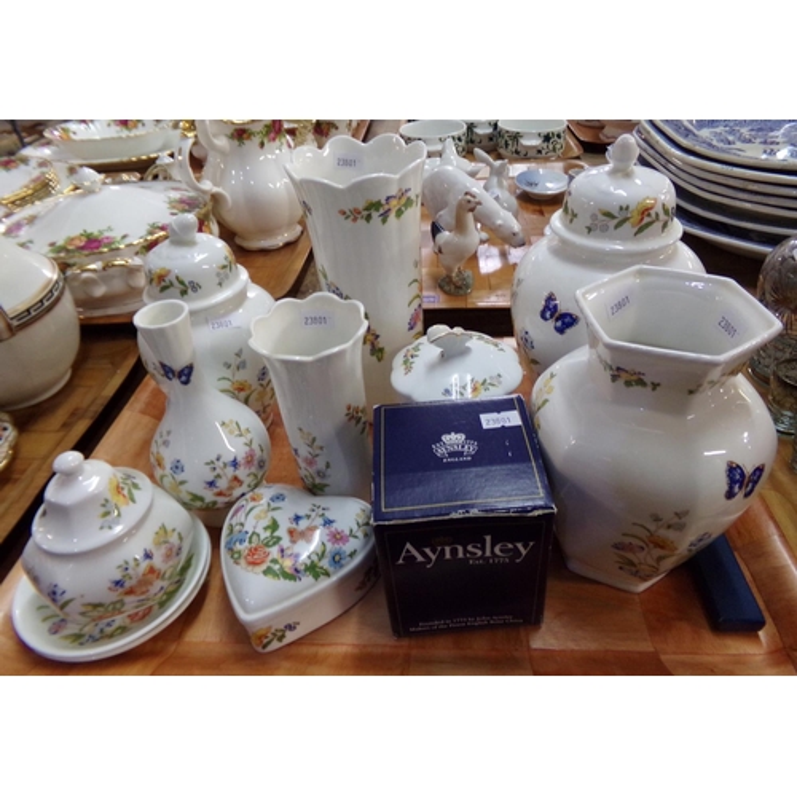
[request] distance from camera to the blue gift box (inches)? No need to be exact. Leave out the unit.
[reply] 18
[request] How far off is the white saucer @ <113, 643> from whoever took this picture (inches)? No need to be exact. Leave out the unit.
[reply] 20
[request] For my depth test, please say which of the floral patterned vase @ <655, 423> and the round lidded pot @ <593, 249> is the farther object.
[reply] round lidded pot
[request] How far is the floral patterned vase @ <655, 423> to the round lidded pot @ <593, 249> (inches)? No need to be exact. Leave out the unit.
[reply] 6
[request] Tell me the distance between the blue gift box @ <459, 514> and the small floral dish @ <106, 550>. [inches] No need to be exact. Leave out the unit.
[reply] 8
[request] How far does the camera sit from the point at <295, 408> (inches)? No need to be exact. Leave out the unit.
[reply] 21
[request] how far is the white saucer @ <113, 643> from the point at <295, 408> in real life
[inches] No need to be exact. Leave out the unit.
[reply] 7
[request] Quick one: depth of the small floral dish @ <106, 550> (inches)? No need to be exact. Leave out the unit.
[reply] 19
